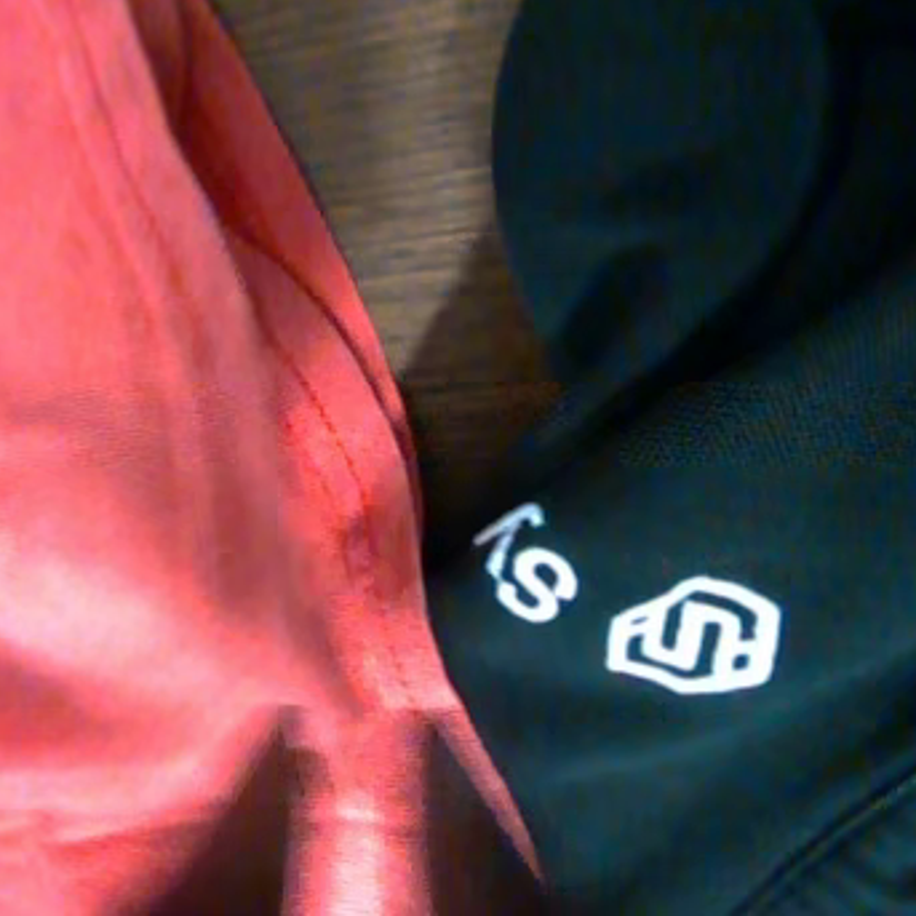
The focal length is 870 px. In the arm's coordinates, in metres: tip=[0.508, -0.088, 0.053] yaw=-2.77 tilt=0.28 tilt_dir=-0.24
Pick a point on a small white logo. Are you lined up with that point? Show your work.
Small white logo: pixel (693, 639)
Spot straight below the gripper: (420, 586)
Offset right in the image ~ 0.039 m
Offset up in the image ~ 0.000 m
Image right, in the arm's axes = (cos(yaw), sin(yaw)) = (cos(-2.77), sin(-2.77)) = (-0.932, -0.363)
Image up, in the arm's axes = (-sin(yaw), cos(yaw)) = (0.363, -0.932)
Move = offset right * image right + offset up * image up = 0.039 * (-0.932, -0.363) + 0.000 * (0.363, -0.932) = (-0.036, -0.014) m
New position = tip + move = (0.508, -0.088) + (-0.036, -0.014) = (0.472, -0.102) m
Distance to move = sqrt((-0.036)**2 + (-0.014)**2) = 0.039 m
Lined up (within 0.02 m)? 0.039 >= 0.02, so no
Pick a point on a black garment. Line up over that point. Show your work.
Black garment: pixel (858, 158)
Spot straight below the gripper: (420, 586)
Offset right in the image ~ 0.052 m
Offset up in the image ~ 0.064 m
Image right, in the arm's axes = (cos(yaw), sin(yaw)) = (cos(-2.77), sin(-2.77)) = (-0.932, -0.363)
Image up, in the arm's axes = (-sin(yaw), cos(yaw)) = (0.363, -0.932)
Move = offset right * image right + offset up * image up = 0.052 * (-0.932, -0.363) + 0.064 * (0.363, -0.932) = (-0.025, -0.079) m
New position = tip + move = (0.508, -0.088) + (-0.025, -0.079) = (0.483, -0.167) m
Distance to move = sqrt((-0.025)**2 + (-0.079)**2) = 0.083 m
Already lined up (within 0.02 m)? 0.083 >= 0.02, so no
